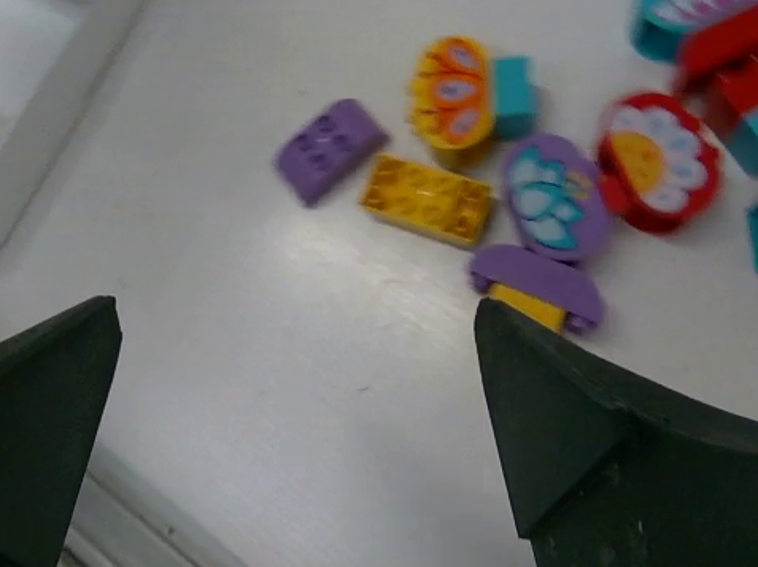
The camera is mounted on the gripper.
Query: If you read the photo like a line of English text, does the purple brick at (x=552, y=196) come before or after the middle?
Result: after
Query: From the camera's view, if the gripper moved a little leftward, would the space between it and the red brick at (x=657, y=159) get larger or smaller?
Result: larger
